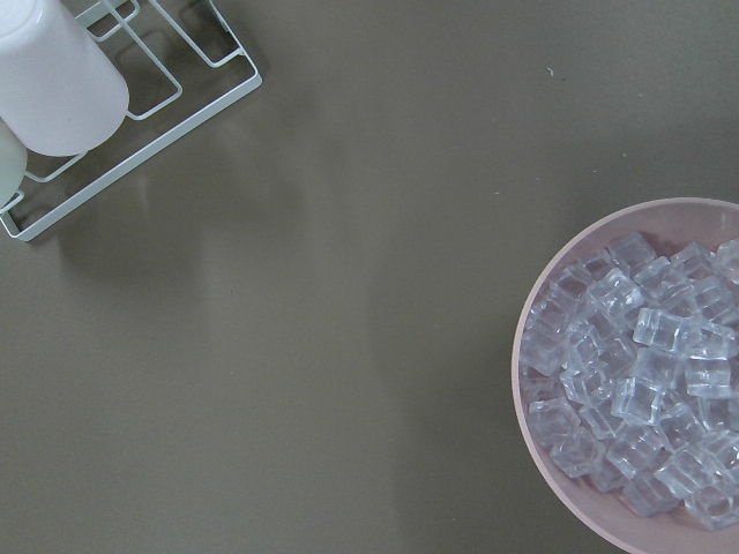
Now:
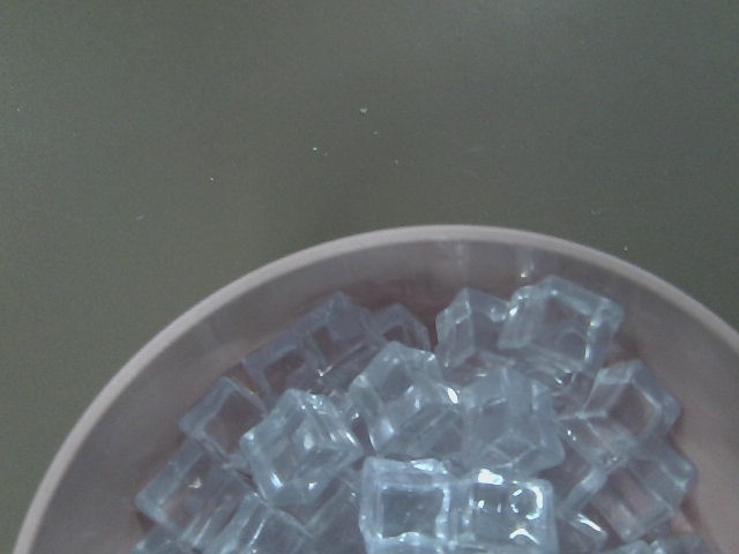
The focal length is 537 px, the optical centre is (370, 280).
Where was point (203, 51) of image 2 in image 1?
[541, 113]
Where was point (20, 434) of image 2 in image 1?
[416, 295]
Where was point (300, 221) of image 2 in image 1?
[581, 207]
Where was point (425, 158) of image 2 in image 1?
[654, 185]
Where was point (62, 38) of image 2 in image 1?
[468, 97]
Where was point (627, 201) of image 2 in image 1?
out of view
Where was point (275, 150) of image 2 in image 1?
[572, 169]
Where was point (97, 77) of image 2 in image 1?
[483, 119]
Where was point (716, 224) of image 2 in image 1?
out of view
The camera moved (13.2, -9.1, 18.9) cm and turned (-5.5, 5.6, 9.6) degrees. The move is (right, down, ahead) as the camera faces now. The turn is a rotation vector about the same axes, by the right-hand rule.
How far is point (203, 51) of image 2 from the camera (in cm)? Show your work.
Same point in image 1: (541, 113)
Lens distortion: small
Corrected for the turn = (541, 113) rotated by (5.5, -5.6, -9.6) degrees = (456, 37)
Disparity in x = 456 - 203 = 253 px
Pixels from centre = 456 - 370 = 86 px
Depth = (focal length × move right - pixels from centre × move ahead) / disparity = (537 × 13.2 - 86 × 18.9) / 253 = (7088.4 - 1625.4) / 253 = 5463 / 253 = 21.6 cm
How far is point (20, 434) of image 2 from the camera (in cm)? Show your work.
Same point in image 1: (416, 295)
Lens distortion: small
Corrected for the turn = (416, 295) rotated by (5.5, -5.6, -9.6) degrees = (361, 240)
Disparity in x = 361 - 20 = 341 px
Pixels from centre = 361 - 370 = -9 px
Depth = (focal length × move right - pixels from centre × move ahead) / disparity = (537 × 13.2 - (-9) × 18.9) / 341 = (7088.4 - (-170.1)) / 341 = 7258.5 / 341 = 21.3 cm
